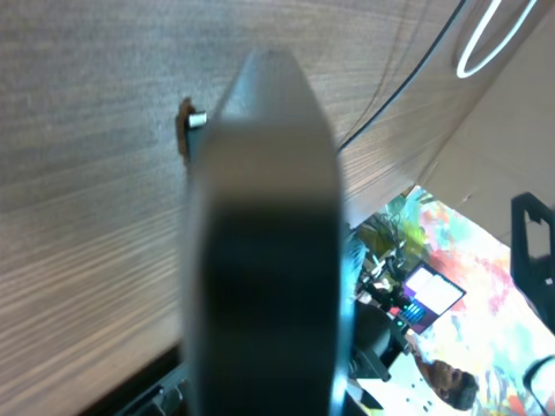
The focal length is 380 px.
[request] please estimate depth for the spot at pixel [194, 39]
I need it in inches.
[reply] Estimated at 5.5 inches.
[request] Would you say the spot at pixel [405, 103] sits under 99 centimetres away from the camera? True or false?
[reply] True
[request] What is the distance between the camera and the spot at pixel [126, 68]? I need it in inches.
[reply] About 5.0 inches from the camera.
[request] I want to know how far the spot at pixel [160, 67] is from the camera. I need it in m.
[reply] Close to 0.136 metres.
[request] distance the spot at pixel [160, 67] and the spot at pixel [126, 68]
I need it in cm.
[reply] 1.4 centimetres
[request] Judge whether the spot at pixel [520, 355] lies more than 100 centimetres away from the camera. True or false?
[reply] True
